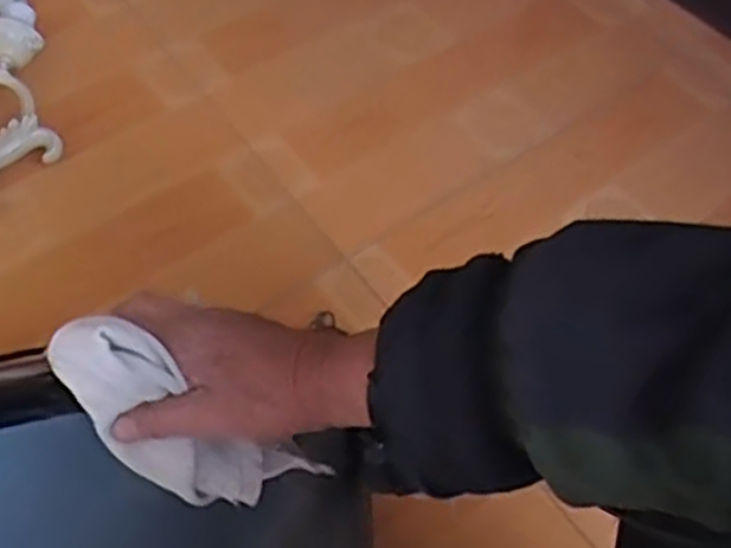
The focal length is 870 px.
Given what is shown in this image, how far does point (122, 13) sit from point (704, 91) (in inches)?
32.05

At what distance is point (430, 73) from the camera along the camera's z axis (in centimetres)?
115.9

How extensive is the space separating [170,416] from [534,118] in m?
0.805

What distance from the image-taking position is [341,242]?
1.028 meters

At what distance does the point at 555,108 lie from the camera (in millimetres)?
1177

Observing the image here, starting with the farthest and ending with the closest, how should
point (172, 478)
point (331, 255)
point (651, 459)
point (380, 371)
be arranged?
point (331, 255) → point (172, 478) → point (380, 371) → point (651, 459)

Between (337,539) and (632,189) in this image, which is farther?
(632,189)

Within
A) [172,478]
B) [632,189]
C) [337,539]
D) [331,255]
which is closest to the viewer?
[172,478]

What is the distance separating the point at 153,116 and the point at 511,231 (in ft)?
1.564

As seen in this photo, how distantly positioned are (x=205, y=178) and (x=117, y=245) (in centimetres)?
13.2

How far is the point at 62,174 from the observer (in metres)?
1.019

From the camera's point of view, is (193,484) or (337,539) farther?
(337,539)

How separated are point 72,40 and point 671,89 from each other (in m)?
0.837

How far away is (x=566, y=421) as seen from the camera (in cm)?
37.4

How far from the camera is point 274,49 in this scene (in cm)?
115.1

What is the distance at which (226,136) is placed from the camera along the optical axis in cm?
107.8

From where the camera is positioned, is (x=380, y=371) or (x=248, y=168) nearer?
(x=380, y=371)

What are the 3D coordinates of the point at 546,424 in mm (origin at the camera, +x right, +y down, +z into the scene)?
(77, 64, 381)

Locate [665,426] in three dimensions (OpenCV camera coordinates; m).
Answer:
(0.118, 0.060, 0.352)

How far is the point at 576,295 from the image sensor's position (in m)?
0.366

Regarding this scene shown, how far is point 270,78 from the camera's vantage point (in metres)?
1.121

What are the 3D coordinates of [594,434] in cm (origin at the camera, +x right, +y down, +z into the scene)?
(9.5, 6.6, 37.1)

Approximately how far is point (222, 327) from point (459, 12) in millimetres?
892
